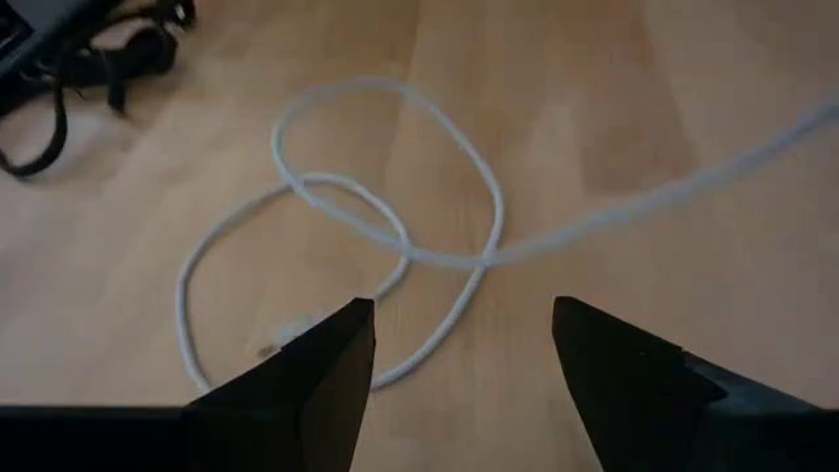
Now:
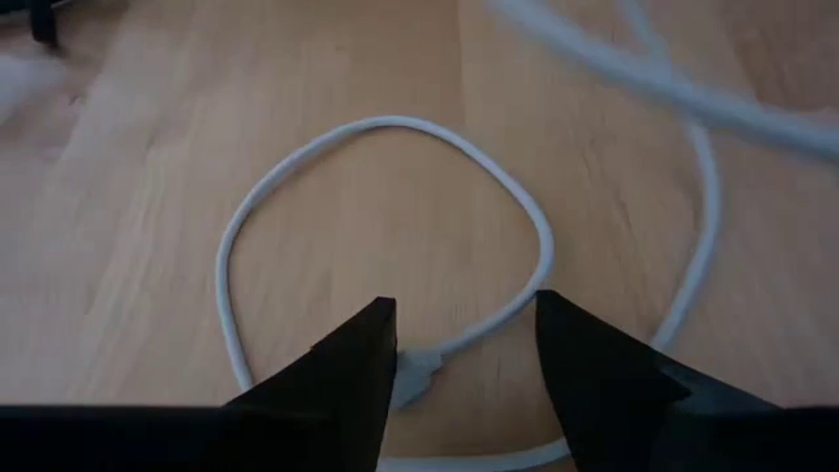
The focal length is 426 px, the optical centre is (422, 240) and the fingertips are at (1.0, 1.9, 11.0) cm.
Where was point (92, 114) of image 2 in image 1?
[134, 160]
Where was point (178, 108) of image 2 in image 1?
[194, 160]
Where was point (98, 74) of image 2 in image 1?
[147, 132]
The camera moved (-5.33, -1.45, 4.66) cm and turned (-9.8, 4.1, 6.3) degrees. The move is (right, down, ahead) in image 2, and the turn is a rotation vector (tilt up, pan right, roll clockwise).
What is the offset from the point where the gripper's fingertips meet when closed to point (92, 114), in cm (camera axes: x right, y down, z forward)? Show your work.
Same point in image 1: (134, 160)
Lens distortion: small
Without the rotation = (134, 160) rotated by (9.8, -4.1, -6.3) degrees = (61, 113)
Disparity in x = 61 - 92 = -31 px
Pixels from centre = 61 - 422 = -361 px
Depth = (focal length * move right - pixels from centre * move ahead) / disparity = (426 * (-5.33) - (-361) * 4.66) / (-31) = (-2270.58 - (-1682.26)) / (-31) = -588.32 / (-31) = 19.0 cm
Right of the camera ≈ -15.0 cm
Down from the camera ≈ -5.7 cm
Offset = (right, down, depth) - fingertips = (-15.0, -5.7, 19.0) - (1.0, 1.9, 11.0) = (-16.0, -7.6, 8.0) cm
Would closing now pinch that exact spot? no
